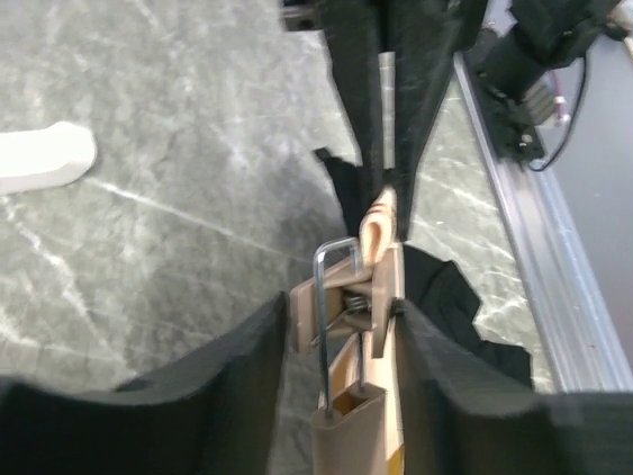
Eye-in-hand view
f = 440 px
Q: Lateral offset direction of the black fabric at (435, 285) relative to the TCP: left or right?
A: Right
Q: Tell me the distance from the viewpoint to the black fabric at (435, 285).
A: 13.7 inches
